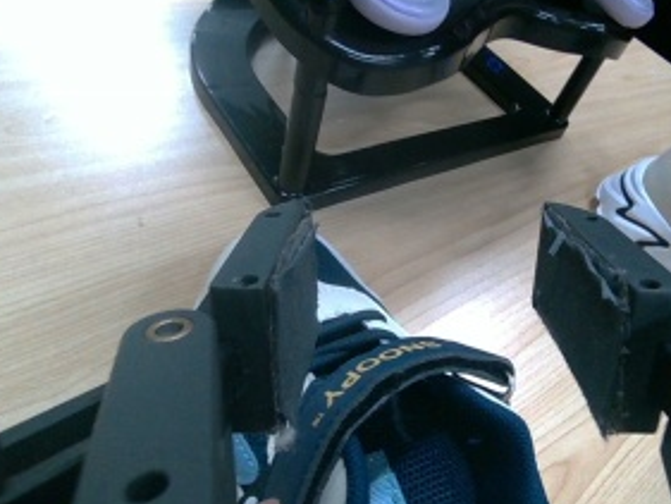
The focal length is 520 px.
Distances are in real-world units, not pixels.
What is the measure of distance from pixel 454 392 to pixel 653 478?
162mm

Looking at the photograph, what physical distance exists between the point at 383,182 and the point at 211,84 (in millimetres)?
126

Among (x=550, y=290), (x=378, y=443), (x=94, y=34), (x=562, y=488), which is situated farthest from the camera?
(x=94, y=34)

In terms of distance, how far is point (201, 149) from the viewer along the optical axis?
31.8cm

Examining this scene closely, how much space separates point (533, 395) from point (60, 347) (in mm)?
218

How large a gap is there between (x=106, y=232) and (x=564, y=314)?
0.233 meters

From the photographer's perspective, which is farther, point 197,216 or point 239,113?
point 239,113

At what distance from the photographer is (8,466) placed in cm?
6.6

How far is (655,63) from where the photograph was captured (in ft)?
1.852

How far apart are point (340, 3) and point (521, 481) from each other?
19.1 cm

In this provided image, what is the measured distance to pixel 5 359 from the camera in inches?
8.68

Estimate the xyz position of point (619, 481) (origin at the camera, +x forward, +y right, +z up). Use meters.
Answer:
(0.233, 0.136, -0.110)

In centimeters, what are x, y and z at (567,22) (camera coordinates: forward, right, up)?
(29.3, 13.8, 13.7)

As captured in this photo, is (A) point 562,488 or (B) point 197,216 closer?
(A) point 562,488

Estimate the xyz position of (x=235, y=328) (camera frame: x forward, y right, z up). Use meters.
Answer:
(0.081, -0.015, -0.012)

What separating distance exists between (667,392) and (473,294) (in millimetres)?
216

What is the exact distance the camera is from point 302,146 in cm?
27.0

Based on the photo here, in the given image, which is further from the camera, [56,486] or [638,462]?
[638,462]

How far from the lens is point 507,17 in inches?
10.96

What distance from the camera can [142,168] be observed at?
29.9 cm

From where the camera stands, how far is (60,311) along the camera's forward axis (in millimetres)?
238

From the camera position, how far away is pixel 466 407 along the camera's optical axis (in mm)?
150

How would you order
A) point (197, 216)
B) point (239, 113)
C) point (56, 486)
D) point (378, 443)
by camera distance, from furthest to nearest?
point (239, 113) > point (197, 216) > point (378, 443) > point (56, 486)
